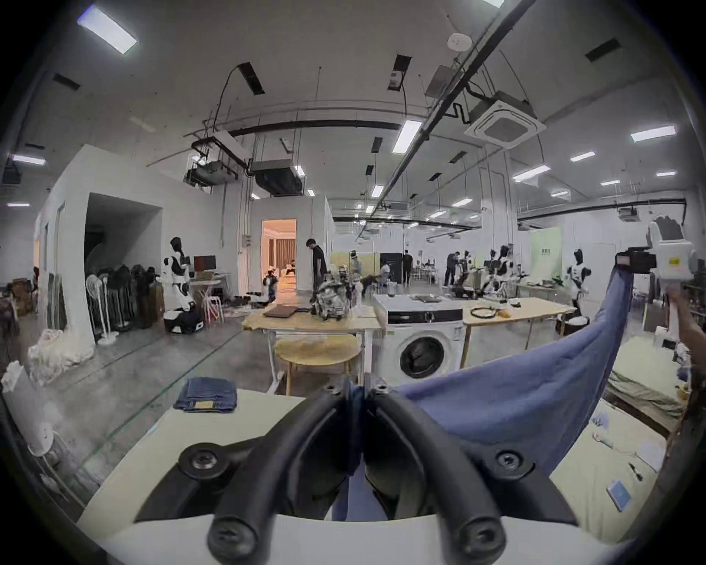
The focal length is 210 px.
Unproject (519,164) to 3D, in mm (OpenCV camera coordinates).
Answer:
(6152, -4416, 5340)

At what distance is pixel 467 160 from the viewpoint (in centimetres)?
650.2

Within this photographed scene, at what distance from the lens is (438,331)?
1.389 m

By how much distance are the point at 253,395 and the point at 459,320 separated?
54.95 inches

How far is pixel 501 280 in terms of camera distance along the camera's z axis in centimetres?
381.1

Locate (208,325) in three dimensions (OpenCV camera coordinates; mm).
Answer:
(-2692, 787, 3239)

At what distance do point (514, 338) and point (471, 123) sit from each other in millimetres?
3614

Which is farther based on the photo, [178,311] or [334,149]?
[334,149]

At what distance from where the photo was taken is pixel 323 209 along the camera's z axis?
6.183 meters

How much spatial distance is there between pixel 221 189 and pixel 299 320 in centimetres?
587.1

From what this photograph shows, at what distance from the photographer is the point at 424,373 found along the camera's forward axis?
147.3 cm

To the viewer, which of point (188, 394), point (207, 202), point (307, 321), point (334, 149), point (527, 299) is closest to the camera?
point (188, 394)

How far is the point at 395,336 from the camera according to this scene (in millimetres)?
1379

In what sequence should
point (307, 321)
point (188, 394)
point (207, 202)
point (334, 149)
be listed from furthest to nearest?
1. point (334, 149)
2. point (207, 202)
3. point (307, 321)
4. point (188, 394)

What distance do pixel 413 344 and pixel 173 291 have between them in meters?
3.736

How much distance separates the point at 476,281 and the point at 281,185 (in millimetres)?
6576

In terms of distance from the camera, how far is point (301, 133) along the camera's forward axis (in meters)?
5.525

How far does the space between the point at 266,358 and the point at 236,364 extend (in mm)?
391

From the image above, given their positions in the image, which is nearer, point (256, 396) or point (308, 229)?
point (256, 396)

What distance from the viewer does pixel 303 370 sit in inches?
81.18

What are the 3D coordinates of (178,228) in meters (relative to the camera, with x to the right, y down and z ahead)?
(-4.143, -1.299, 3.734)

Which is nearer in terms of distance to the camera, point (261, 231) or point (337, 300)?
point (337, 300)

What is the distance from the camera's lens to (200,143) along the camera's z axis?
2920 mm
